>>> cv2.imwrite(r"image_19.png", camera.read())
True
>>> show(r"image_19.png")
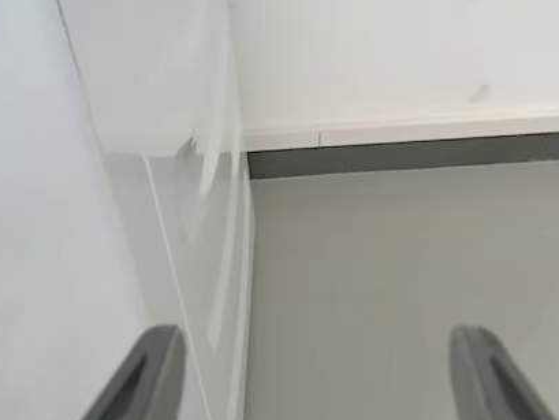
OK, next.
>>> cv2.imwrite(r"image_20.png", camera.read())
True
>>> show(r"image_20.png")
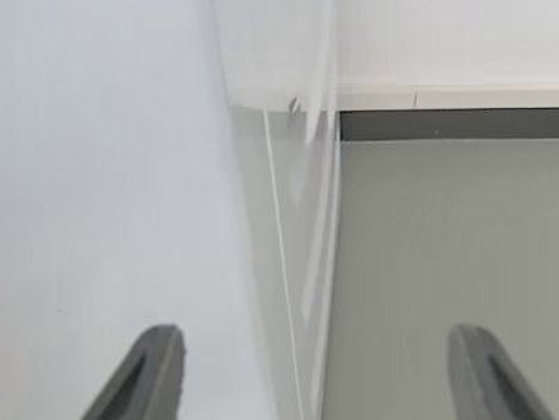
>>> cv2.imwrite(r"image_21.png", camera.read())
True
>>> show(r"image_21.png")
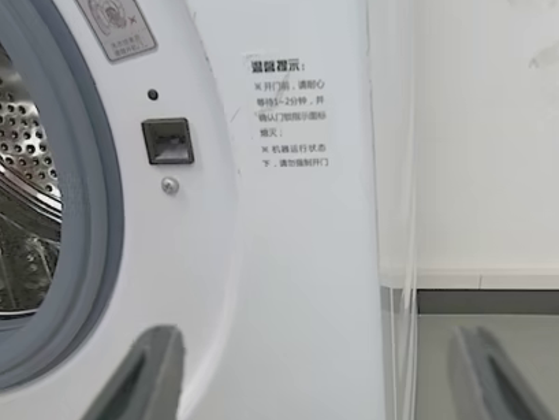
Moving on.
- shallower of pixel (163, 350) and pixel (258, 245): Pixel (163, 350)
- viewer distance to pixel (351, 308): 334 millimeters
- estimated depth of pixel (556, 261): 936 millimeters
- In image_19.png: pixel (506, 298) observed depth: 731 millimeters
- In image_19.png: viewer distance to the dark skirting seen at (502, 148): 926 millimeters
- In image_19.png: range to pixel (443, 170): 945 millimeters
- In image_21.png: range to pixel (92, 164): 349 millimeters
